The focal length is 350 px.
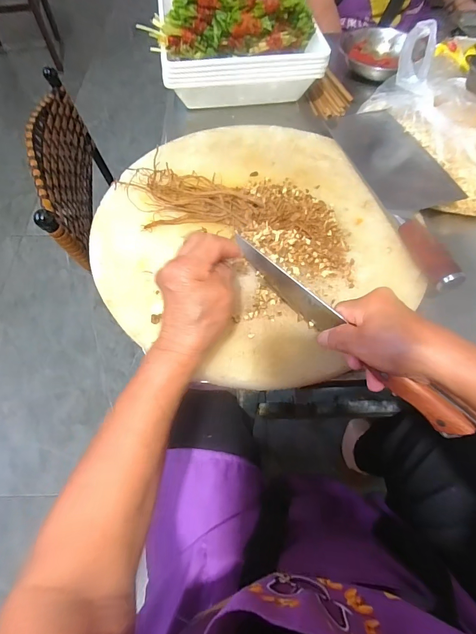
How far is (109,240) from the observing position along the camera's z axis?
1.388ft

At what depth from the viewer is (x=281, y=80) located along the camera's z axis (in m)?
0.564

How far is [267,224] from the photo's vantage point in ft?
1.364

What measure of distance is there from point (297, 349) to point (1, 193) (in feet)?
4.653

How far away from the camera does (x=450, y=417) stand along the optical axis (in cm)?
28.1

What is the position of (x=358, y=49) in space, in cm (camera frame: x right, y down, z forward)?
(23.6, -52.4, 68.3)

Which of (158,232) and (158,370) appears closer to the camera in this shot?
(158,370)

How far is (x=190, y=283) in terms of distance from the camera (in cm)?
27.5

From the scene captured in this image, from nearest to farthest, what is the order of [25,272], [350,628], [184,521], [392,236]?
[350,628] < [184,521] < [392,236] < [25,272]

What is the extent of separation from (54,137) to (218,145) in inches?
11.22

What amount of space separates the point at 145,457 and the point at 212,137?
18.00 inches

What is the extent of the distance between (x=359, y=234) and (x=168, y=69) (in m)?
0.392

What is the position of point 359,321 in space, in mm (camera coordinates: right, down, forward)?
(101, 4, 292)

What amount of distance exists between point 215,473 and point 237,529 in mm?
61

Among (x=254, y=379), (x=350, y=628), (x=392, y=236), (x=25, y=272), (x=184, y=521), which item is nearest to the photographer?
(x=350, y=628)

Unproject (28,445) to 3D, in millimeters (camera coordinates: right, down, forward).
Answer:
(-505, 311, 841)

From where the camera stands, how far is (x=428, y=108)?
1.587ft

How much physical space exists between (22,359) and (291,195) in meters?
0.895

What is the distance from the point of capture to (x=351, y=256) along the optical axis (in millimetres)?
408

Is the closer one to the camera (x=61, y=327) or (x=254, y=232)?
(x=254, y=232)

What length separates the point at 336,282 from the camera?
1.283 feet

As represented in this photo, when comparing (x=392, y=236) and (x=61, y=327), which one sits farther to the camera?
(x=61, y=327)

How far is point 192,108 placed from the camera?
613mm
